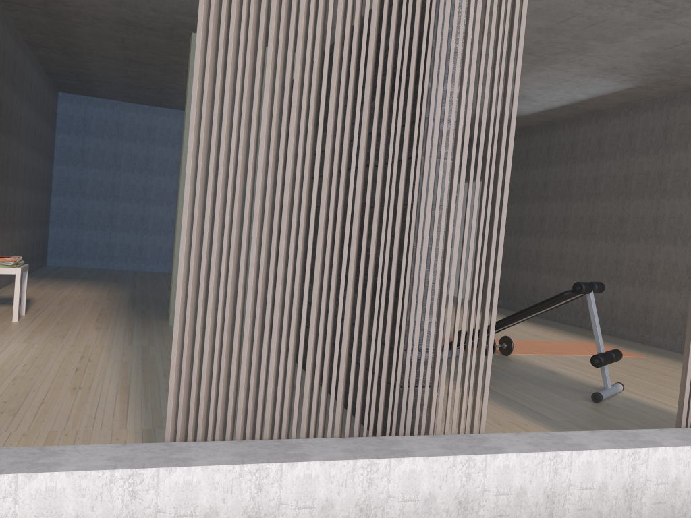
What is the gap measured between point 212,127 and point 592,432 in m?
1.75

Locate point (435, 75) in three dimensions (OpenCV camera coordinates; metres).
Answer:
(0.30, -0.61, 1.99)

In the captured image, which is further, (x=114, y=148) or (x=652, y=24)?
(x=114, y=148)

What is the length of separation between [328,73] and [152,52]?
3.66 meters

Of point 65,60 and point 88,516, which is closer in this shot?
point 88,516

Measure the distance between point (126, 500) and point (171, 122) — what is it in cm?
932

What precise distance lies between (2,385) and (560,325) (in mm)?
6517

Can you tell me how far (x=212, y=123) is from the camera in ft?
5.93

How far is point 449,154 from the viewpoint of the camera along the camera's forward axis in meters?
2.02

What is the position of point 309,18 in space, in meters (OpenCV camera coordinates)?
(-0.11, -0.74, 1.84)

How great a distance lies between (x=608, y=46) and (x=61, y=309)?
546 centimetres

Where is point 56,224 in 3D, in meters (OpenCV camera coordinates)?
(-4.65, -0.56, 9.62)

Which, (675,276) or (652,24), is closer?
(652,24)

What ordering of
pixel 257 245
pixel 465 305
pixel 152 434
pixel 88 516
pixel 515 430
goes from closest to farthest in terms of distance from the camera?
pixel 88 516 < pixel 257 245 < pixel 465 305 < pixel 152 434 < pixel 515 430

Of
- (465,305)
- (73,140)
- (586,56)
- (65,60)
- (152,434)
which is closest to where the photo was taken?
(465,305)

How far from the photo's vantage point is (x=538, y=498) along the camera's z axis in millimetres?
1983

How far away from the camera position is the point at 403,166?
77.7 inches

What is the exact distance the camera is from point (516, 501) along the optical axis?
1955 mm

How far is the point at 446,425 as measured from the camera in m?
2.09

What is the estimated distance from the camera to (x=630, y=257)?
693 centimetres

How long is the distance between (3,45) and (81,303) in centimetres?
260

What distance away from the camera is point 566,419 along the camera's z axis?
3338 millimetres

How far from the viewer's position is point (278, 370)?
6.31 ft
